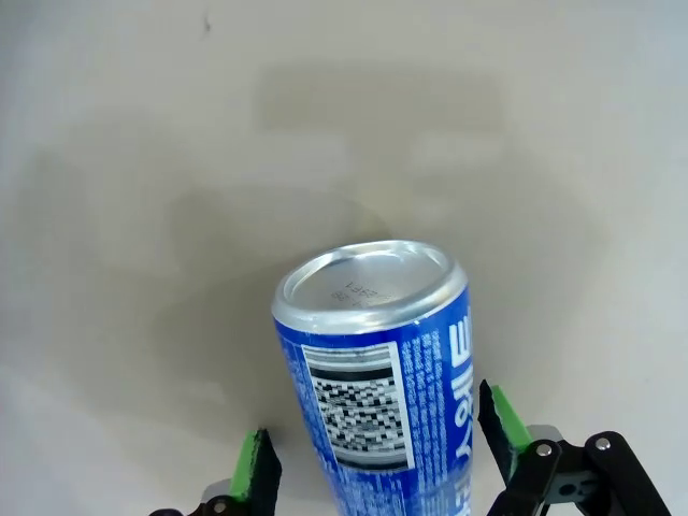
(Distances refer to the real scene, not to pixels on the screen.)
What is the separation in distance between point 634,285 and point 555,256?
0.06m

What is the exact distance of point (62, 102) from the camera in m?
0.10

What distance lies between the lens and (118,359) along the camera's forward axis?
0.13 meters

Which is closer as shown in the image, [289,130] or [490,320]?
[289,130]

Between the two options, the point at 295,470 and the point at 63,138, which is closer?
the point at 63,138

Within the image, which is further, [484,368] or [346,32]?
[484,368]

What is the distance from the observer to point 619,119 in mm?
124

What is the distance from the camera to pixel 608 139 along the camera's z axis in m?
0.13

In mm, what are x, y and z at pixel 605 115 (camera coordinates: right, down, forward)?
(109, -61, 122)

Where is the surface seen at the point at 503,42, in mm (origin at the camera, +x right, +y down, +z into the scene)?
(57, -77, 109)

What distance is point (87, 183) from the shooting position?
0.11m

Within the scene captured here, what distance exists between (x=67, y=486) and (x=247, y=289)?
0.565 feet

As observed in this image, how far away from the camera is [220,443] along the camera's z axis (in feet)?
0.51

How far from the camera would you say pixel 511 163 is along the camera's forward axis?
126mm

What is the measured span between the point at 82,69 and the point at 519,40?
148 mm

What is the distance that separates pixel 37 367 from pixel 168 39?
0.14 m

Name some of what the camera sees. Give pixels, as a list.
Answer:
- can (376,366)

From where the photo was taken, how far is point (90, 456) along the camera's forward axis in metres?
0.15
